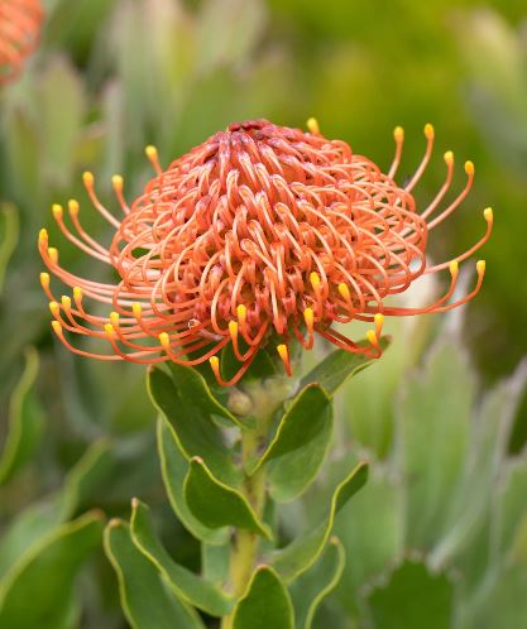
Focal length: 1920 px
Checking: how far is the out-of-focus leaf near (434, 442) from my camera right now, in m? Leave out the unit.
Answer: 0.586
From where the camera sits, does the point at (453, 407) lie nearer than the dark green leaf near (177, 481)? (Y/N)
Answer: N
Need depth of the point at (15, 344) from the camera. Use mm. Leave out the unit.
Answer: 710
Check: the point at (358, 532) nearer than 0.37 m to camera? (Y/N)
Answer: N
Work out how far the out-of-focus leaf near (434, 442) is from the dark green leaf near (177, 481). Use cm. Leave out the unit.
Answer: 10.9
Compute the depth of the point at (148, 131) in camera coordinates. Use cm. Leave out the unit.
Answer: 77.4
